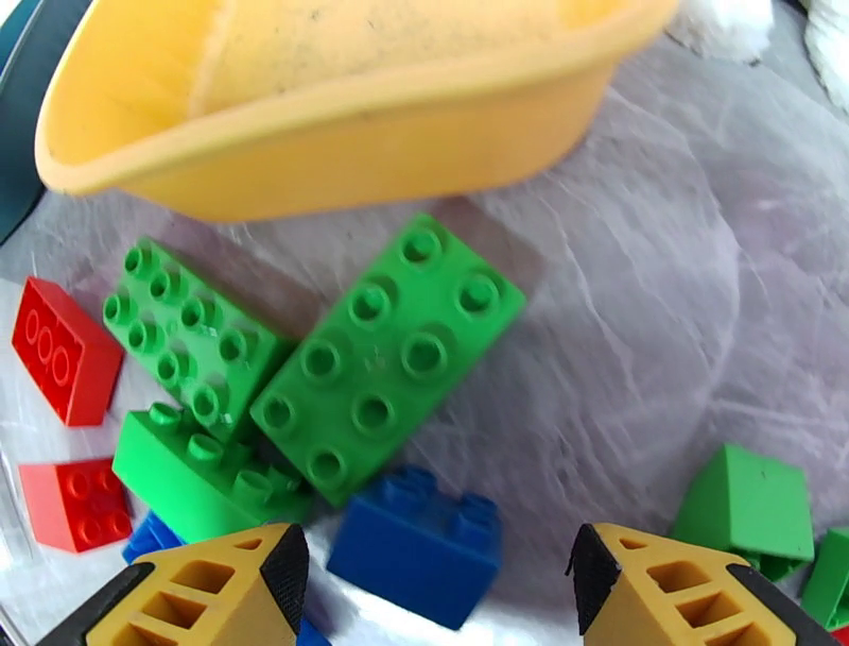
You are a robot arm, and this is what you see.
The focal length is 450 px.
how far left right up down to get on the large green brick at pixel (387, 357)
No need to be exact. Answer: I'd say 0.01m left and 0.04m up.
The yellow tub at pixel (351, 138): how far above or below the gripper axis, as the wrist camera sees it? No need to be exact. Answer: It's 0.08m up.
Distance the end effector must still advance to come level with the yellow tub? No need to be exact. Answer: Looks like 0.02m.
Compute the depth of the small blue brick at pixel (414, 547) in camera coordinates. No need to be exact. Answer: It's roughly 0.08m from the lens.
